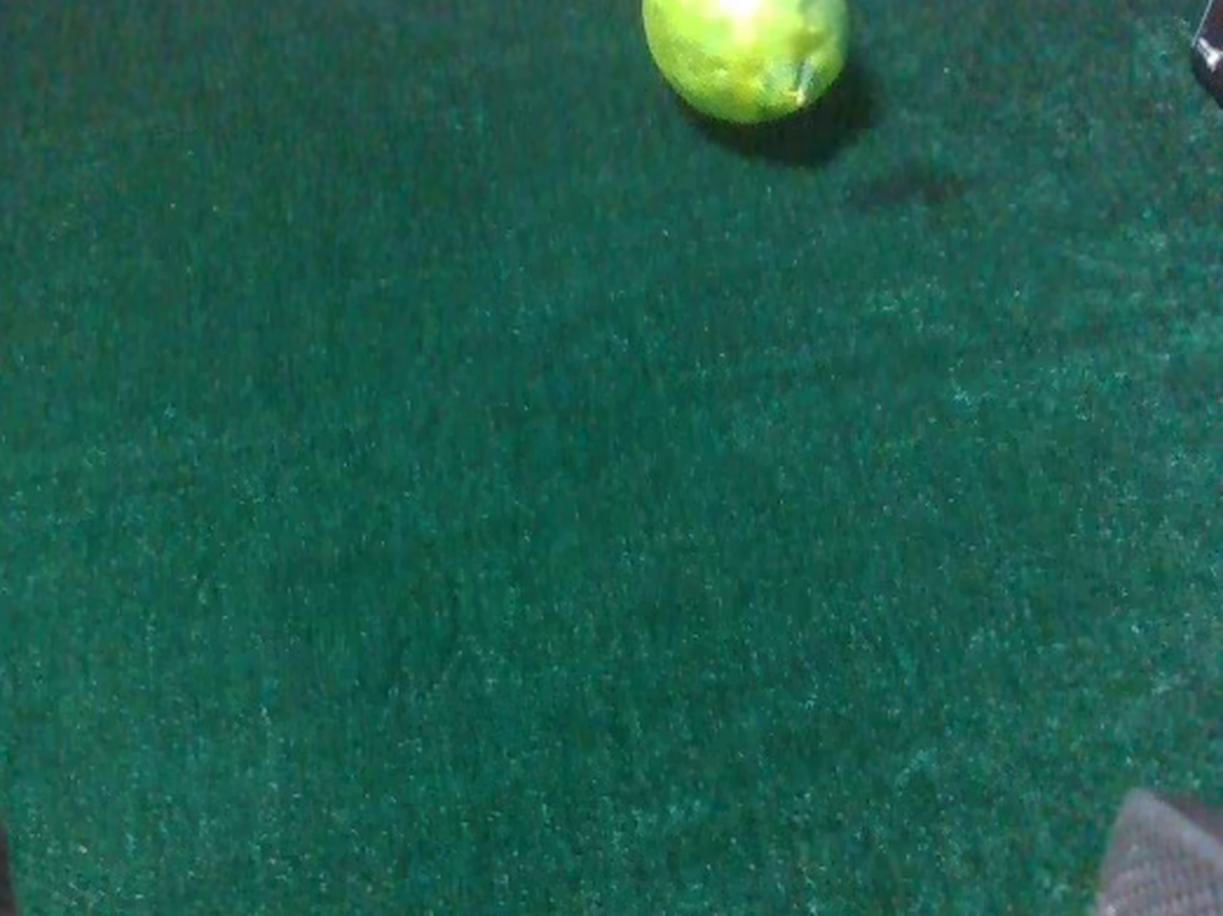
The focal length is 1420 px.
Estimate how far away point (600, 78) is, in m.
0.525
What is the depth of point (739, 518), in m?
0.419
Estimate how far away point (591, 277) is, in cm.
47.4
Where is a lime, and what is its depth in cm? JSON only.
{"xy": [746, 36], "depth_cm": 46.4}
